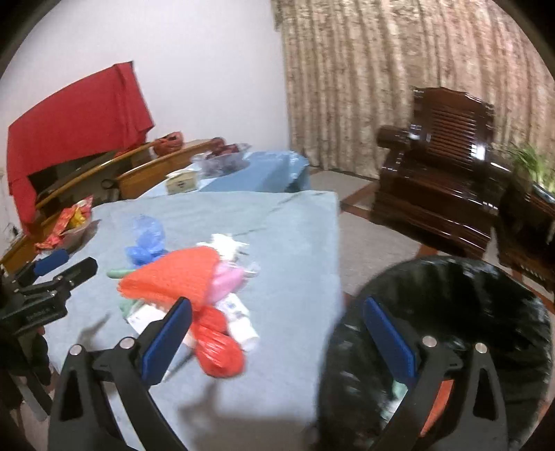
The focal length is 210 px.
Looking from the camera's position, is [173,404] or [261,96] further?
[261,96]

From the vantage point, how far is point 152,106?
1300mm

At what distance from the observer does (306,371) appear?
0.181m

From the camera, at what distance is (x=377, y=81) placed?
1431mm

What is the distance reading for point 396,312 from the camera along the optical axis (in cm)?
25.3

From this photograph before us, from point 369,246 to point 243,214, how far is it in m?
0.865

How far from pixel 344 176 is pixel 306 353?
7.030ft

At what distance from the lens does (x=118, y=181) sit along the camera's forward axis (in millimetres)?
1083

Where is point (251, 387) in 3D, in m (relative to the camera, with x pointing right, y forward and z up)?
(-0.027, 0.180, -0.157)

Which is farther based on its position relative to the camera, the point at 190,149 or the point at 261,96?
the point at 261,96

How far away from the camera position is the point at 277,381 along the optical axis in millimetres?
181

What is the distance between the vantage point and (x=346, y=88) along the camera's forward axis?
1.690m

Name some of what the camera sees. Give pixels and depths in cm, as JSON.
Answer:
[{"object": "small white tube", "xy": [239, 323], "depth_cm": 23.4}, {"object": "black-lined trash bin", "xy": [451, 288], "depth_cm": 24.9}, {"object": "red plastic bag", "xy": [219, 347], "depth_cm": 18.6}]

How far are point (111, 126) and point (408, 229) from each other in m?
2.087

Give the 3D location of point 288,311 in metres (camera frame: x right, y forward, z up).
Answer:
(0.013, 0.258, -0.094)

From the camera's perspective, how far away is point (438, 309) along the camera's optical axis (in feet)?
0.856

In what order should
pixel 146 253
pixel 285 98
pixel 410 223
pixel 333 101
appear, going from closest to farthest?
pixel 146 253 < pixel 410 223 < pixel 333 101 < pixel 285 98

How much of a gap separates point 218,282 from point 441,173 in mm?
1559
